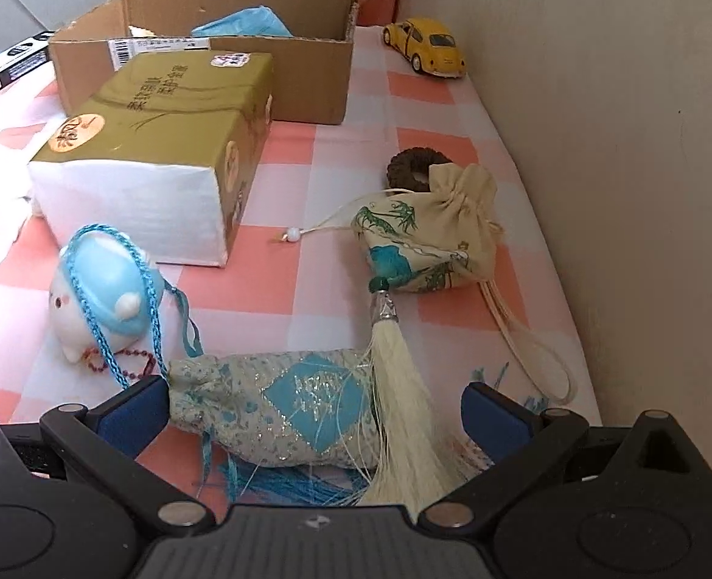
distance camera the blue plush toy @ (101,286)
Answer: 145mm.
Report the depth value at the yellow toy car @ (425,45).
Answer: 374mm.
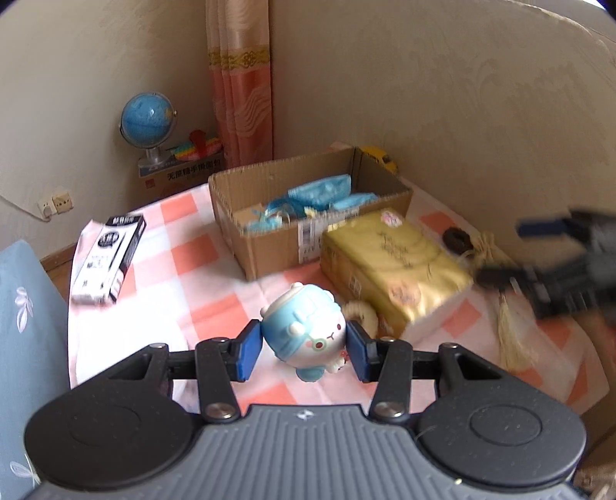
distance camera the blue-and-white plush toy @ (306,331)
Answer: 141mm.
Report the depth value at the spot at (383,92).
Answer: 459mm.
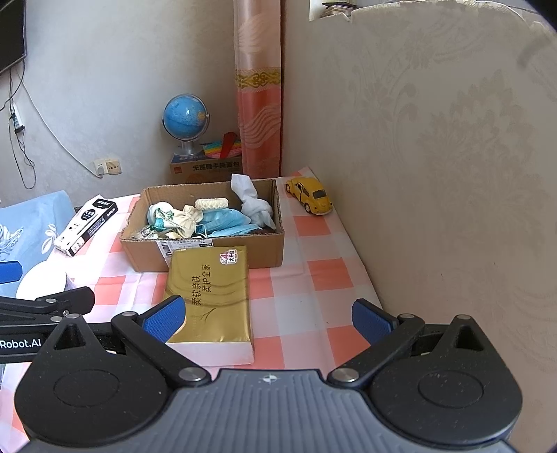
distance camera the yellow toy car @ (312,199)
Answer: 456mm.
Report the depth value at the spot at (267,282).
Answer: 350mm.
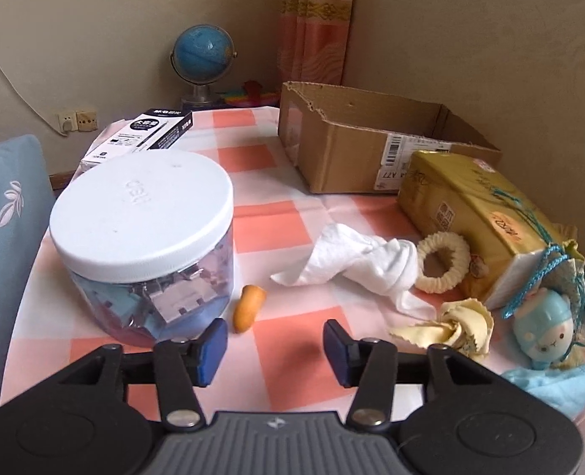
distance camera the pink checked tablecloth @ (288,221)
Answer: 250mm.
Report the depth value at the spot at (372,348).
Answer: 104mm.
